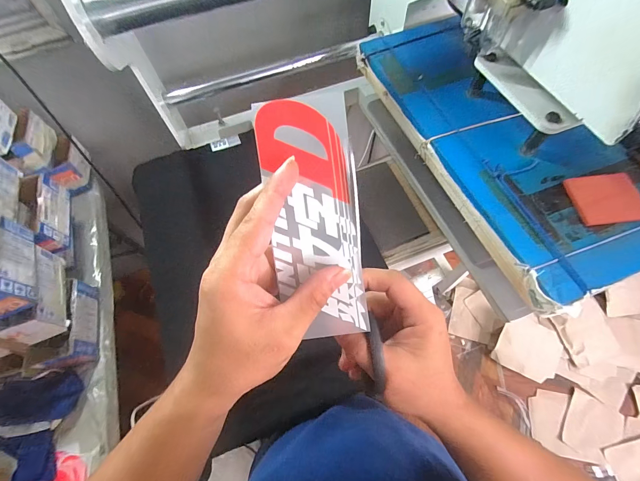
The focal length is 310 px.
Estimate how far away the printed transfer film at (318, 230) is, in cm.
20.8
